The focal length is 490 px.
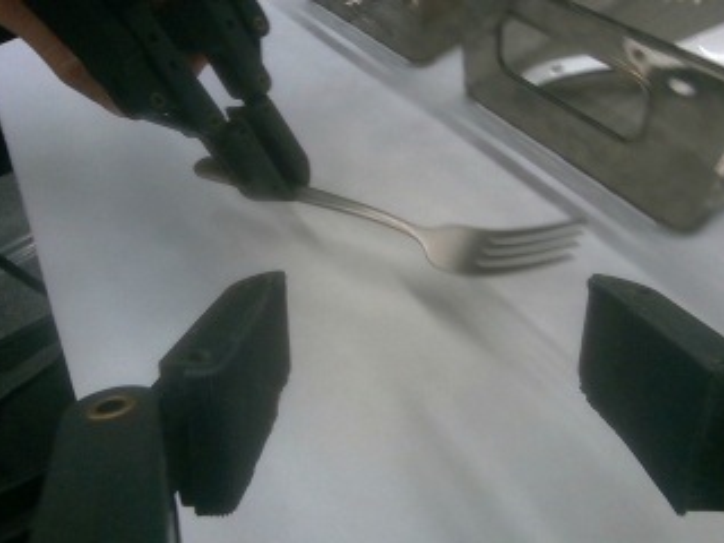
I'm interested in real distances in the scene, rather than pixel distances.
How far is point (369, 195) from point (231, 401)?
0.190 meters

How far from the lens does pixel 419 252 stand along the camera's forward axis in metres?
0.224

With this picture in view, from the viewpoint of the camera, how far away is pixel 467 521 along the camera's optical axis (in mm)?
157

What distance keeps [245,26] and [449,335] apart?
0.146 meters

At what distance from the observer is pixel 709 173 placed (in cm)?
17.4

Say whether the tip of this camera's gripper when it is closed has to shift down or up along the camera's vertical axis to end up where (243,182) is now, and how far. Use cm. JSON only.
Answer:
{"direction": "up", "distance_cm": 4.6}

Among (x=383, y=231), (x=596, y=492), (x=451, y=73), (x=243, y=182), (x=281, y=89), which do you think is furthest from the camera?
(x=281, y=89)

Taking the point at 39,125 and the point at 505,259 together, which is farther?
the point at 39,125

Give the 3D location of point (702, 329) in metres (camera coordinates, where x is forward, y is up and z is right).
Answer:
(0.074, -0.009, 0.054)

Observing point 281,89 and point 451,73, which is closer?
point 451,73

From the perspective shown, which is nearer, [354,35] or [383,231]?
[383,231]

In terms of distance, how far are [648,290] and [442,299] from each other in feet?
0.397

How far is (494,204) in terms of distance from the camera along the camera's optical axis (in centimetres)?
23.2

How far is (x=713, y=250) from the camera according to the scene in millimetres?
196

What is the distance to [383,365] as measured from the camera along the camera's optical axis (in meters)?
0.195

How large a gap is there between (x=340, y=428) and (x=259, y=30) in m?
0.158

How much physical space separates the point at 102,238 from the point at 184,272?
6.0 cm

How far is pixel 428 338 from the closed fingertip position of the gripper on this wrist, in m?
0.089

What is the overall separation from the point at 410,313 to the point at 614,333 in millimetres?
122

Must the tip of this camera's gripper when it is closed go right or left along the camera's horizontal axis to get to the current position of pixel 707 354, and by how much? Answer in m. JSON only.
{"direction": "right", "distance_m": 0.034}

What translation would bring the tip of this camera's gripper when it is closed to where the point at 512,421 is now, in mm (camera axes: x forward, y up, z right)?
(61, -45, 38)

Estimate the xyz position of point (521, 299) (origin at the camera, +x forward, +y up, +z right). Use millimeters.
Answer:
(200, -12, 66)

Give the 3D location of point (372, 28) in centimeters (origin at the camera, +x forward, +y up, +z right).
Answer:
(32.6, 16.2, 0.7)

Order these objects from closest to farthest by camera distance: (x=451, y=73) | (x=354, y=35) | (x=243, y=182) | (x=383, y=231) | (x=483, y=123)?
(x=243, y=182) < (x=383, y=231) < (x=483, y=123) < (x=451, y=73) < (x=354, y=35)

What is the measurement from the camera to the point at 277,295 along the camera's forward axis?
3.71 inches

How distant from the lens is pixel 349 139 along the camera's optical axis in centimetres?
27.9

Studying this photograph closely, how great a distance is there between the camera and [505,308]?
0.199 meters
